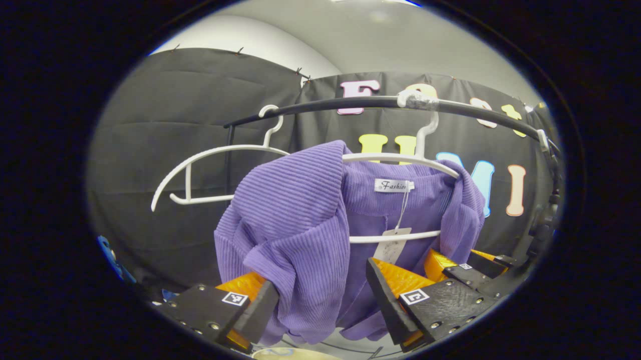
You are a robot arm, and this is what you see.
How far is point (x=273, y=112) from me, looking through this camera (cm)? A rough figure will do. Answer: 28 centimetres.
Given point (x=308, y=114) and point (x=315, y=69), return the one closer to the camera. Answer: Point (x=308, y=114).
How far away from the viewer does point (x=391, y=269) sit (cm)? A rough figure will do. Answer: 10 centimetres.
In terms of depth, which comes first from the camera: point (x=260, y=240) or point (x=297, y=147)? Answer: Point (x=260, y=240).
Can you tell how far point (x=309, y=246) is from the camera (cm)? A rough figure will do. Answer: 11 centimetres.
